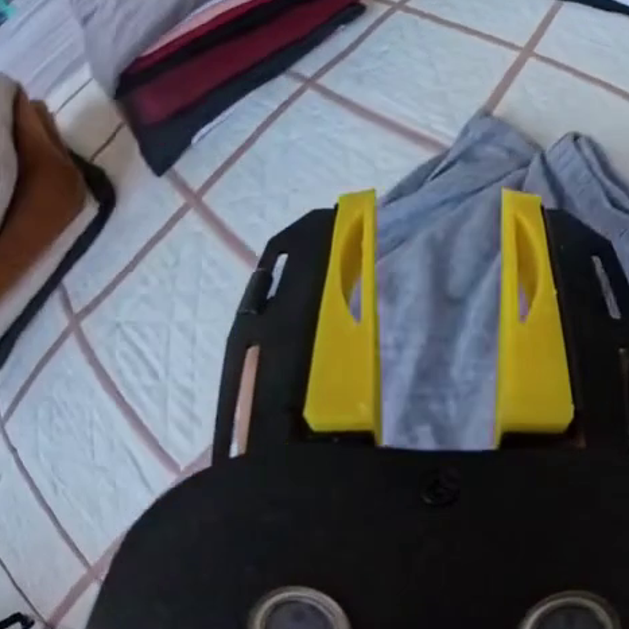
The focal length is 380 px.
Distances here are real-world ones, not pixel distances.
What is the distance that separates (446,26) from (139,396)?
0.641 metres

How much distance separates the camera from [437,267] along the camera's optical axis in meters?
0.316

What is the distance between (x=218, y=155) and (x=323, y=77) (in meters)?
0.181

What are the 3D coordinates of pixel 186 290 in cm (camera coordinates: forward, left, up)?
(42.6, 14.4, 2.1)

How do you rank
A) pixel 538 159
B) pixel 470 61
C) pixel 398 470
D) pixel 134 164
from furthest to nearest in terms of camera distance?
pixel 134 164, pixel 470 61, pixel 538 159, pixel 398 470

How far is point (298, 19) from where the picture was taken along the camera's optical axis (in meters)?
0.409

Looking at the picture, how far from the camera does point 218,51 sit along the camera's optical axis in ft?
1.309

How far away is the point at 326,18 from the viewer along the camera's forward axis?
42.2cm

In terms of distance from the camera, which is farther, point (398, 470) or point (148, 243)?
point (148, 243)

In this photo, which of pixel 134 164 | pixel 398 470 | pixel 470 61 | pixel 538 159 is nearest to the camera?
pixel 398 470

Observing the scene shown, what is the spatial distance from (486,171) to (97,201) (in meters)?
0.488

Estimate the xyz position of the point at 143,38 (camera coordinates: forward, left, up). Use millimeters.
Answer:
(323, 208, 271)

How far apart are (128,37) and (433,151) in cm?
37.5

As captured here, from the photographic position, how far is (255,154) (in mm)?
449

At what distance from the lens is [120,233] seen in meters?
0.478

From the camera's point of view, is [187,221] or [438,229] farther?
[187,221]

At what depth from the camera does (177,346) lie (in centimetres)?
41.3

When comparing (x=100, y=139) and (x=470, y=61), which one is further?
(x=100, y=139)

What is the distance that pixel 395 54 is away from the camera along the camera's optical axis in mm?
434

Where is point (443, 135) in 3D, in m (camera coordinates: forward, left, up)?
(0.381, -0.145, 0.203)

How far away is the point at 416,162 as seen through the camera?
383mm

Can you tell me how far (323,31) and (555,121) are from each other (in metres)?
0.355

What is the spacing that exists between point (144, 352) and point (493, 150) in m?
0.438
